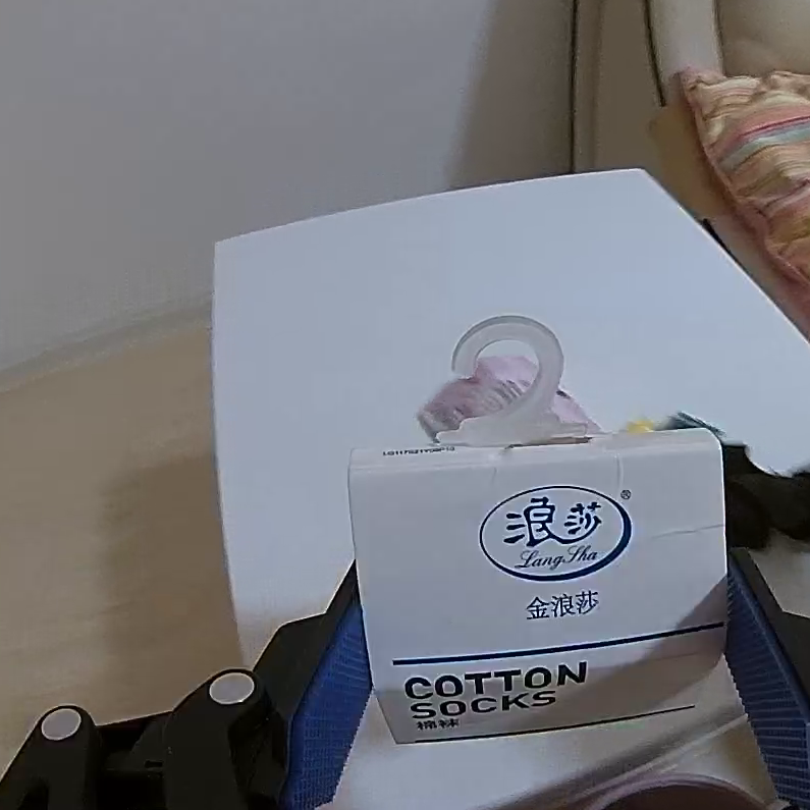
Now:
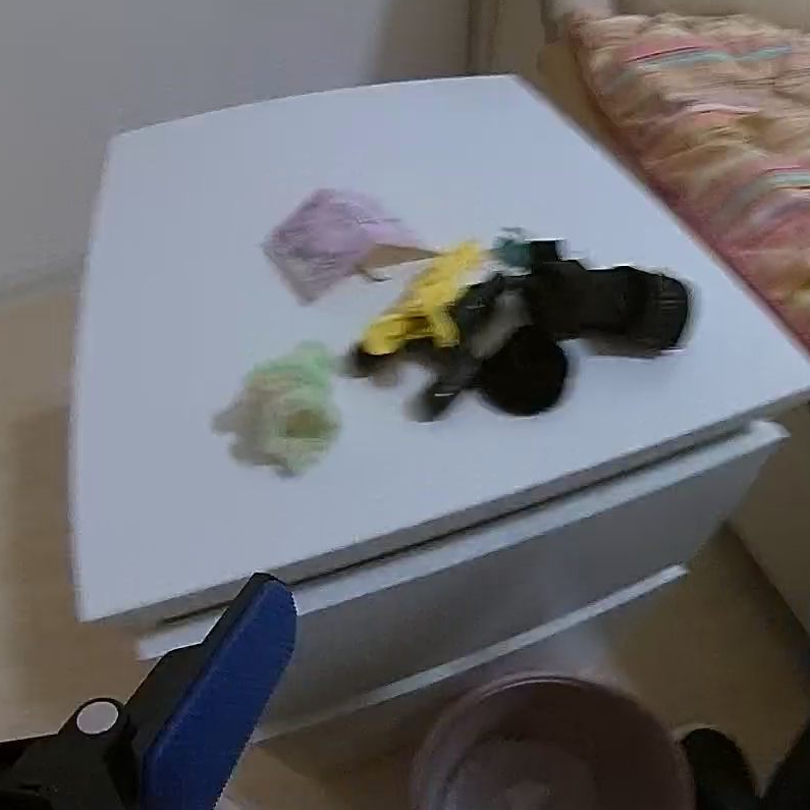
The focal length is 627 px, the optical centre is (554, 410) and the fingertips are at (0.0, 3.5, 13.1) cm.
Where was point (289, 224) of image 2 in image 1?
[447, 400]
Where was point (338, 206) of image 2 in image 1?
[499, 386]
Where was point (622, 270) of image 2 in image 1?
[807, 477]
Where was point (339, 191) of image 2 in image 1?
[497, 364]
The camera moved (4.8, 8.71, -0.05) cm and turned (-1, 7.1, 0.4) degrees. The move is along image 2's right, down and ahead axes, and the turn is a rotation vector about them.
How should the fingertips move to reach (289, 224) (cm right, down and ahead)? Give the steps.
Same point in image 1: (447, 400)
Lens distortion: too large to triangulate
Depth by eye ≈ 29.6 cm
Right of the camera ≈ -13.8 cm
Down from the camera ≈ -9.7 cm
Offset = (right, down, depth) - fingertips = (-13.8, -9.7, 29.6) - (0.0, 3.5, 13.1) = (-13.8, -13.2, 16.5) cm
If I closed now, would that point be between the fingertips? no
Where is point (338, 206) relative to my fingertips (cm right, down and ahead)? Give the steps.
Same point in image 1: (499, 386)
Lens distortion: too large to triangulate
Depth by eye ≈ 29.3 cm
Right of the camera ≈ -11.0 cm
Down from the camera ≈ -10.4 cm
Offset = (right, down, depth) - fingertips = (-11.0, -10.4, 29.3) - (0.0, 3.5, 13.1) = (-11.0, -13.9, 16.2) cm
If I closed now, would that point be between the fingertips? no
